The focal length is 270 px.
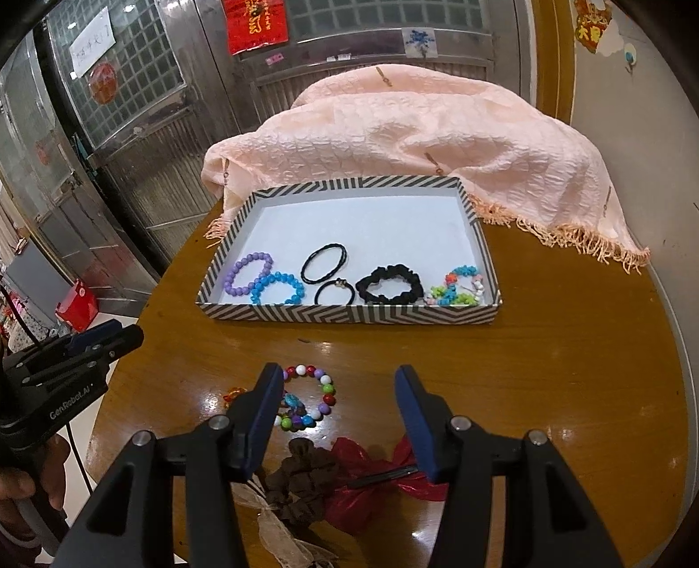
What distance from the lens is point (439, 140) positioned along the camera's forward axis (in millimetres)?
360

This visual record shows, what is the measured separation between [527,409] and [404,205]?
1.026 ft

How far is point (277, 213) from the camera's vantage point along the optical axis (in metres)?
0.420

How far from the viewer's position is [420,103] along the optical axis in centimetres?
41.3

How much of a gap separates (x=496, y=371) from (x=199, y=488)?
0.251 meters

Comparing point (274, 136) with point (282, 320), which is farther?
point (274, 136)

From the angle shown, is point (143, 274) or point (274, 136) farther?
point (143, 274)

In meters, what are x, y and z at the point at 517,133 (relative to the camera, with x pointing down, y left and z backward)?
(-0.218, -0.242, -0.290)

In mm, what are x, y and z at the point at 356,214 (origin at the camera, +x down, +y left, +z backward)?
(-100, -10, -386)

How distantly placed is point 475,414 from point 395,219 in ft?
0.879

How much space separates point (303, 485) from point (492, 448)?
0.153 m

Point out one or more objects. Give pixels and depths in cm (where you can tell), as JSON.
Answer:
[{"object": "red bow hair clip", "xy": [375, 483], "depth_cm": 16.4}, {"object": "peach fringed cloth", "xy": [415, 130], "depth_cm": 39.5}, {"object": "dark brown scrunchie", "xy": [300, 483], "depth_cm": 15.7}, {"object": "blue bead bracelet", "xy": [278, 287]}, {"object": "pastel bead bracelet", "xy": [460, 286]}, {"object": "black scrunchie", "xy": [390, 284], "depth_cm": 30.2}]

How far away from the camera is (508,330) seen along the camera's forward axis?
24.6 centimetres

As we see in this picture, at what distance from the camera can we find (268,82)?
55.8 centimetres

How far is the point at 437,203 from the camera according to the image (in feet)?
1.246

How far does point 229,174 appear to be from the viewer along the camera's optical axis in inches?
15.78

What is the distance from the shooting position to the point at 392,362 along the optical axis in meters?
0.246

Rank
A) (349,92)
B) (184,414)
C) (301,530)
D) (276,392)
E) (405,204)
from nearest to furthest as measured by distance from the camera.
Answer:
(276,392) < (301,530) < (184,414) < (405,204) < (349,92)
